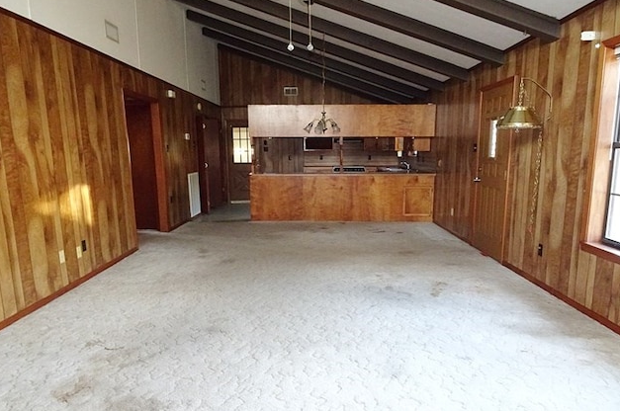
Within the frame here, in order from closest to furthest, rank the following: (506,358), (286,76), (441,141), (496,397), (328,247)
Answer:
(496,397), (506,358), (328,247), (441,141), (286,76)

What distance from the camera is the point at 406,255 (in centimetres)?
477

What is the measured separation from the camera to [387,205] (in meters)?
6.95

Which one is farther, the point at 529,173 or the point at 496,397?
the point at 529,173

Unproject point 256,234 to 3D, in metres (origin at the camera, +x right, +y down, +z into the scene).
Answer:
(-0.85, 0.47, 6.01)

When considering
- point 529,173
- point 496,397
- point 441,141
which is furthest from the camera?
point 441,141

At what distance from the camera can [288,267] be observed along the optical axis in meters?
4.35

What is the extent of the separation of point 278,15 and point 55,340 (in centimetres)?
460

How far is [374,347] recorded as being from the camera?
2.58 meters

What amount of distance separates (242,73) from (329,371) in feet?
27.3

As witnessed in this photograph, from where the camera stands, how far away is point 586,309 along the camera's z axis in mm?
3010

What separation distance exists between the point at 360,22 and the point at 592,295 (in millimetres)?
3969

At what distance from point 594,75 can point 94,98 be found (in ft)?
15.6

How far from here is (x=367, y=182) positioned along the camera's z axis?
6904mm

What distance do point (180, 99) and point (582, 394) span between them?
21.7ft

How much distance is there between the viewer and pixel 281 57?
316 inches

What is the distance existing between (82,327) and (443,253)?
157 inches

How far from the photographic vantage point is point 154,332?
2.81 metres

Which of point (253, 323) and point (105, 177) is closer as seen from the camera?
point (253, 323)

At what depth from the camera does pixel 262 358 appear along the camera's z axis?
245 centimetres

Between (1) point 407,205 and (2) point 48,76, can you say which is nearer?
(2) point 48,76

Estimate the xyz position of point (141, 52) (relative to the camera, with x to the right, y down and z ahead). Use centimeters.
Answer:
(-227, -207, 508)

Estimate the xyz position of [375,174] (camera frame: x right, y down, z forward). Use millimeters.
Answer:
(1205, -576, 6931)
